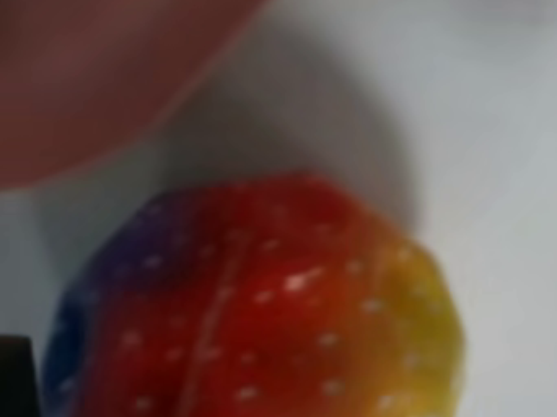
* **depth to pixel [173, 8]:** 15.7 centimetres
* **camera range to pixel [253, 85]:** 16.3 centimetres
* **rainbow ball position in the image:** [251, 365]
